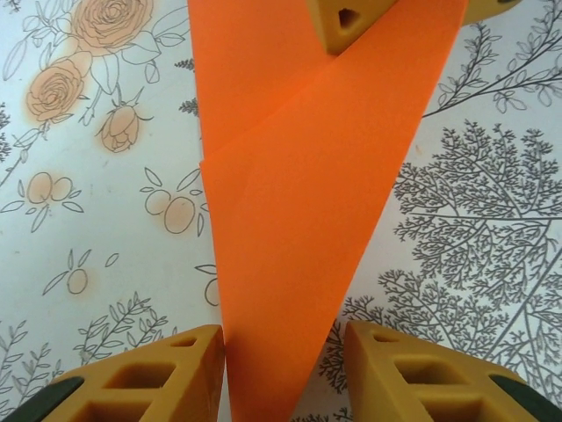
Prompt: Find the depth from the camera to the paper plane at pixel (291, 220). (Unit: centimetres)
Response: About 9.3 cm.

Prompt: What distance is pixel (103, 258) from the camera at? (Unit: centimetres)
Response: About 12.0 cm.

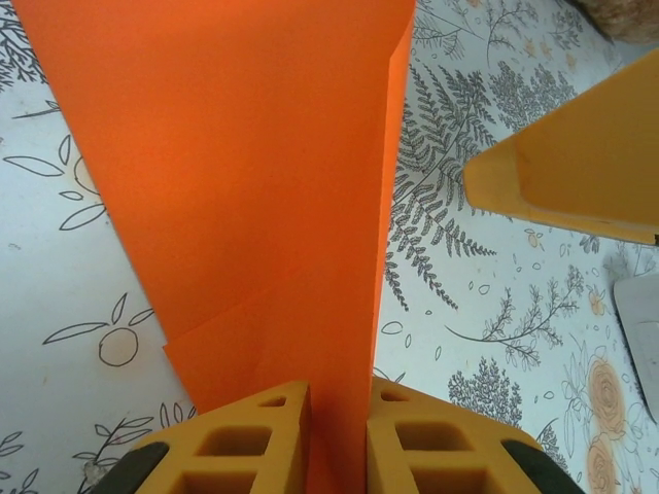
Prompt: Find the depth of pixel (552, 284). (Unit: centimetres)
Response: About 21.1 cm.

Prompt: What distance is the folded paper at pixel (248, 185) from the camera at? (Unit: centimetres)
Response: About 11.3 cm.

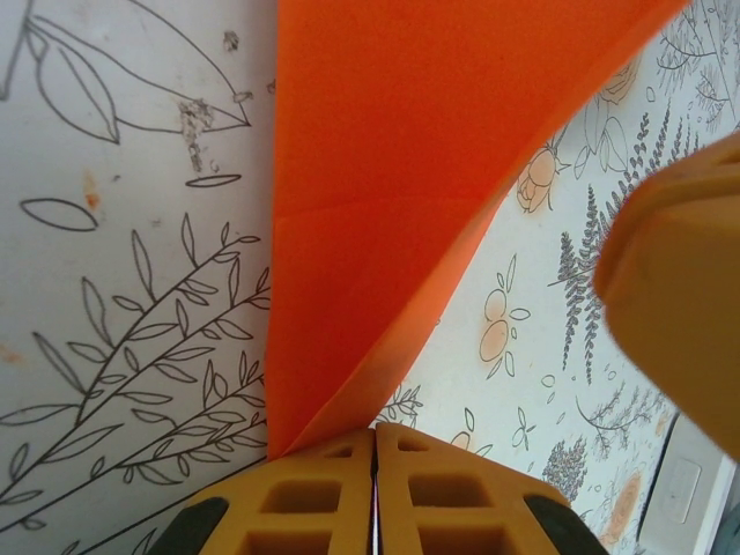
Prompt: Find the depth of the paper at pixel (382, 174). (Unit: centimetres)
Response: About 7.0 cm.

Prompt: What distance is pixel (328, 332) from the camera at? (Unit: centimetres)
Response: About 7.5 cm.

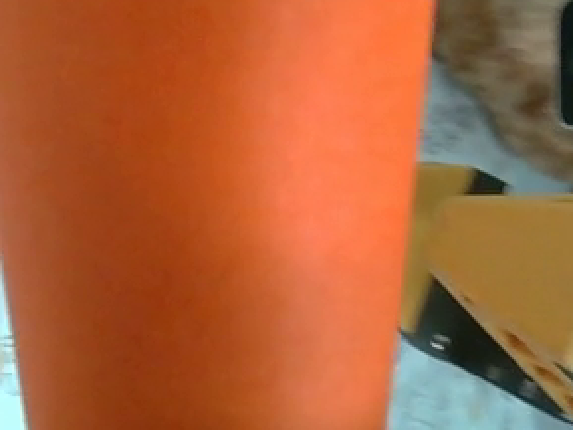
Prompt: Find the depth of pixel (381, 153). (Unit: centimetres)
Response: About 4.3 cm.

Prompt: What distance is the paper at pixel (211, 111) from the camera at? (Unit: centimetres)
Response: About 3.7 cm.

